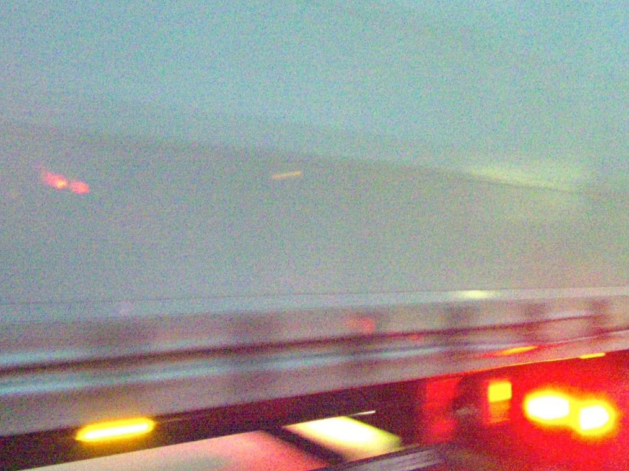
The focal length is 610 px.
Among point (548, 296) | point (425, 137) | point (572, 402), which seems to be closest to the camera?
point (425, 137)

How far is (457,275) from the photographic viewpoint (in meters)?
2.87

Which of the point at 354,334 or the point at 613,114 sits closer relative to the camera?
the point at 354,334

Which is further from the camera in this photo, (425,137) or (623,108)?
(623,108)

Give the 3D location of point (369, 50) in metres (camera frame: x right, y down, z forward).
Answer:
(0.22, -0.73, 2.58)

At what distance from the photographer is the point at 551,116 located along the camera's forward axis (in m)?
3.40

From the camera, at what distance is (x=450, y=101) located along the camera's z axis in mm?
2892

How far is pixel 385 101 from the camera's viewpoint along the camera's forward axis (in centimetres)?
264

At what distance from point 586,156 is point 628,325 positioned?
99cm

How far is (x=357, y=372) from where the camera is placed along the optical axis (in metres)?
2.51

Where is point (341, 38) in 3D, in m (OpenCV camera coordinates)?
(0.10, -0.75, 2.45)

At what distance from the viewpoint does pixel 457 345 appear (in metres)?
2.90

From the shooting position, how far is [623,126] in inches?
147

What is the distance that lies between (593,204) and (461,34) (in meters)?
1.26

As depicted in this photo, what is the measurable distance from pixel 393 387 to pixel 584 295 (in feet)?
4.05

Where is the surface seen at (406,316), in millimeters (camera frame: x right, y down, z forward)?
(387, 336, 2667)

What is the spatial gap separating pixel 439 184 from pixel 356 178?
49 cm

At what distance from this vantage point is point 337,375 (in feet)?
7.96

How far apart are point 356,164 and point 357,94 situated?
27cm

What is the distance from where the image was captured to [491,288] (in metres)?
3.03

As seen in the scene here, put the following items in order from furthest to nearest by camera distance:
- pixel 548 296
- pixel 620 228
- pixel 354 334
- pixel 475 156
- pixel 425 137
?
pixel 620 228
pixel 548 296
pixel 475 156
pixel 425 137
pixel 354 334

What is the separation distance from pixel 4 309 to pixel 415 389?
199cm
